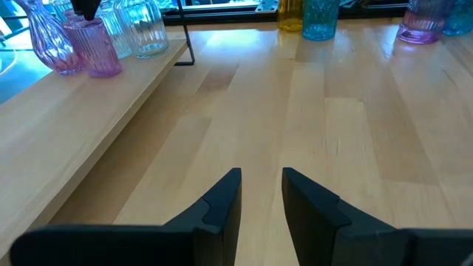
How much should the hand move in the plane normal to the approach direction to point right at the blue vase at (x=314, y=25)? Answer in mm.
right by 129 mm / up by 97 mm

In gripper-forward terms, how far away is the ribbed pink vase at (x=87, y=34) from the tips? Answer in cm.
22.7 cm

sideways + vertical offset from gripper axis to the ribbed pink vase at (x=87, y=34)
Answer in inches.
left by 7.9 in / up by 2.9 in

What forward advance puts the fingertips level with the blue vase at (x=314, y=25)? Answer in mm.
389 mm

